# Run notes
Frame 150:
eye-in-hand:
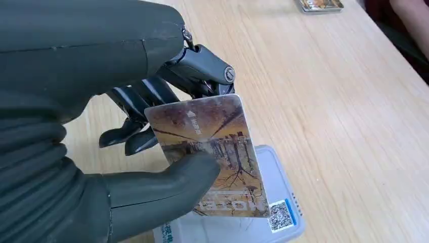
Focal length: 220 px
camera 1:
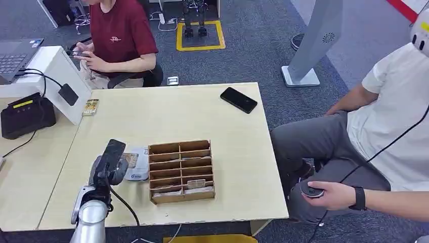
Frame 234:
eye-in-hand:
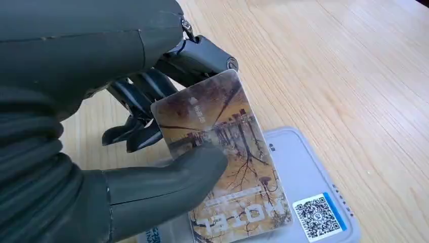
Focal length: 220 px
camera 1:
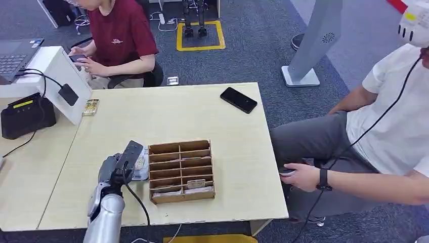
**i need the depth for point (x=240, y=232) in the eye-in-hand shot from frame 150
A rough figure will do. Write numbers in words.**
twenty centimetres

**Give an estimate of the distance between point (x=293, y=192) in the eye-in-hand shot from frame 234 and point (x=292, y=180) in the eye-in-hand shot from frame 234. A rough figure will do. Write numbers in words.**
one centimetre

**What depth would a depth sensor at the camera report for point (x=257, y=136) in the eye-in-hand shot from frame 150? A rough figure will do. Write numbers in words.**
twenty-eight centimetres

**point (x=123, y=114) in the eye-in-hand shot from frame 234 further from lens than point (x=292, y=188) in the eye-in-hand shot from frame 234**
yes

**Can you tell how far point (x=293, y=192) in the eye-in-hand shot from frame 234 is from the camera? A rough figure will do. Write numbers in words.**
seventeen centimetres

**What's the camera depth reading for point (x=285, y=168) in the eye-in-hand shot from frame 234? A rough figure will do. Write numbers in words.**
eighteen centimetres

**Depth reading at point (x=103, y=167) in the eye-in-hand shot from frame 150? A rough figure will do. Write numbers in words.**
twenty-one centimetres

